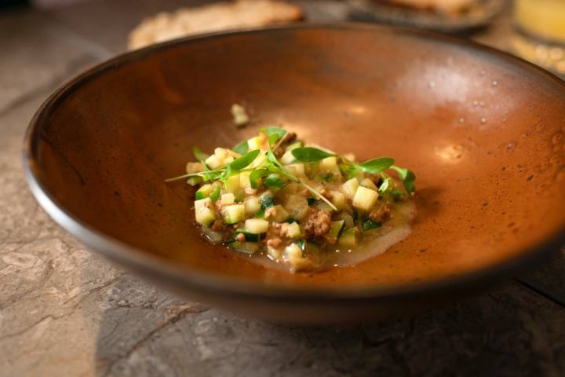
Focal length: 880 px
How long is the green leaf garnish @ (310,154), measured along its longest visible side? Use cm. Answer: 1.7
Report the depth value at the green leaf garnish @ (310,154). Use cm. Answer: 34.6
